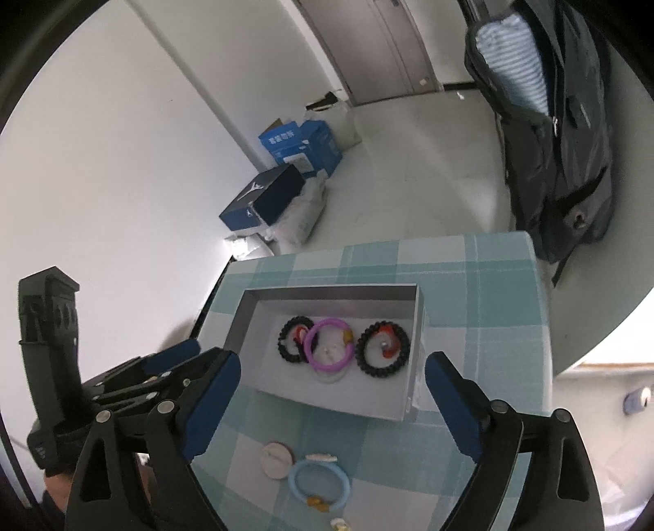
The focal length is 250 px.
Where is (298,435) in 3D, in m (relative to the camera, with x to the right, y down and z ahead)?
(-0.034, 0.148, 0.211)

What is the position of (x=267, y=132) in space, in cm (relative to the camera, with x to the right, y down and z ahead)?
(-35.4, -79.9, 112.6)

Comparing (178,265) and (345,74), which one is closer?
(178,265)

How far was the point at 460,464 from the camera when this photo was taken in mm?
139

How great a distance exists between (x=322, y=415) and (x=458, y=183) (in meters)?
1.013

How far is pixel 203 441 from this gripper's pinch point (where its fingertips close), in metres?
0.081

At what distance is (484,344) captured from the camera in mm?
183

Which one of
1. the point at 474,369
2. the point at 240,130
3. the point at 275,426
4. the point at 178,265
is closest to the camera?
the point at 474,369

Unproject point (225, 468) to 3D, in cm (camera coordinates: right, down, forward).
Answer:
(-12.6, 21.6, 21.4)

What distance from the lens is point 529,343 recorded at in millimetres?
162

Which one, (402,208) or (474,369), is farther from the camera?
(402,208)

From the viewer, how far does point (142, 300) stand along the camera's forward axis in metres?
0.780

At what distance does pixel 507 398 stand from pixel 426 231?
0.760 meters

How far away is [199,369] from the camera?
13.6 centimetres

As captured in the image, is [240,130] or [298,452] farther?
[240,130]

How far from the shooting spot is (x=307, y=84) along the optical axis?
1501mm

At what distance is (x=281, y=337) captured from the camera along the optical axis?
0.274 meters

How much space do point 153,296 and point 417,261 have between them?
3.254ft

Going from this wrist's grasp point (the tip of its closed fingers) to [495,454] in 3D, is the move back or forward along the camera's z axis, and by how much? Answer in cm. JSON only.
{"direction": "back", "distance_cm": 8.4}

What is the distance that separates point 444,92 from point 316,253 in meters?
2.183

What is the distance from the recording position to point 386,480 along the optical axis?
6.17 inches

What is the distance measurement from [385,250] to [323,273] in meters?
0.081

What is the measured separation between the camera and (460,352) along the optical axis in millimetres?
191

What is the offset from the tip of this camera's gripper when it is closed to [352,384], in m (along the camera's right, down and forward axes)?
(0.016, 0.056, 0.087)

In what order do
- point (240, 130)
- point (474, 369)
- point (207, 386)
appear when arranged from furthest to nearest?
point (240, 130) → point (474, 369) → point (207, 386)

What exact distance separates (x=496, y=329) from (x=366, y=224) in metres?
0.834

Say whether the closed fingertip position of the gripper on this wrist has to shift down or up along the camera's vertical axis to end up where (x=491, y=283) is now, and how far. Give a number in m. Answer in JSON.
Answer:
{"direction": "up", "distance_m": 0.036}
